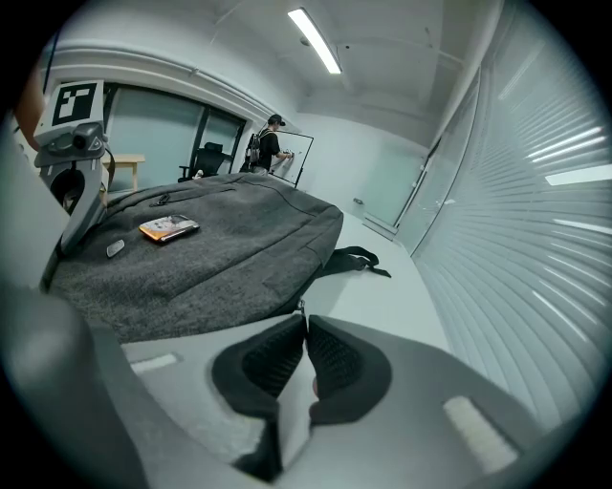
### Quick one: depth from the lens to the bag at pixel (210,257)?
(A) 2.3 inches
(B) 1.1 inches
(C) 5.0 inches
C

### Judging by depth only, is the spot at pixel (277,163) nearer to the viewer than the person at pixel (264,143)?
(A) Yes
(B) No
B

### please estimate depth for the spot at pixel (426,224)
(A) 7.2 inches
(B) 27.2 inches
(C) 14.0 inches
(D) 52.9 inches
B

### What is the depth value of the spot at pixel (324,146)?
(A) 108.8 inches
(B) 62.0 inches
A

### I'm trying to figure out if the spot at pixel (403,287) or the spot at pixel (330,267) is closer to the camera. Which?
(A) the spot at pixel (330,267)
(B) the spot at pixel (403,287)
A

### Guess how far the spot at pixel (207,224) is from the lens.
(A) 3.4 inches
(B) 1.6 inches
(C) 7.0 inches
C

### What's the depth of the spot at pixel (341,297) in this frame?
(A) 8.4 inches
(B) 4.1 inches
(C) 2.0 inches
A

